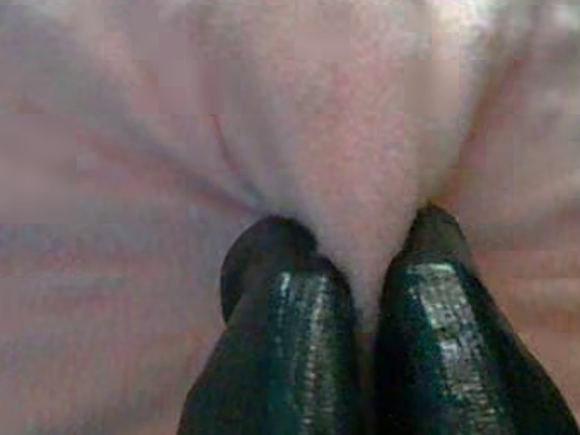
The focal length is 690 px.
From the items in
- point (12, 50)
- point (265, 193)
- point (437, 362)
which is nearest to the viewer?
point (437, 362)

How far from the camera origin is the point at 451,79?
0.337ft

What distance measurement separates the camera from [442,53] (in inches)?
4.15

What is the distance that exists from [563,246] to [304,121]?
0.189ft

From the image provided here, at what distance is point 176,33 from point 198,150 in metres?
0.020

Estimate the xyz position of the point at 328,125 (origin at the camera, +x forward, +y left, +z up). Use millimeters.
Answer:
(86, -5, 11)

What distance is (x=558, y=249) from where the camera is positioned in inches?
4.64

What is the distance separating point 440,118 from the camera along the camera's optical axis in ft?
0.317

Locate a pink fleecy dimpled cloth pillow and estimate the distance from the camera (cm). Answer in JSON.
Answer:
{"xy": [92, 111], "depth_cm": 11.0}

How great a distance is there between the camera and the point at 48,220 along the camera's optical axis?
0.105m

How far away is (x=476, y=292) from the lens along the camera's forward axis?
0.228 ft

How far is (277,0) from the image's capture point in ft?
0.334

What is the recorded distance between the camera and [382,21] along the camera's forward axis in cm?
9.8

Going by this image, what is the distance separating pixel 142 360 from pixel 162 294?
0.010 m

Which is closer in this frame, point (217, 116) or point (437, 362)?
point (437, 362)

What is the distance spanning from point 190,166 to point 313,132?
2.6 cm

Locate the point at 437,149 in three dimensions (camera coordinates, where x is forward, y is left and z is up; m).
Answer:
(0.092, -0.020, 0.009)
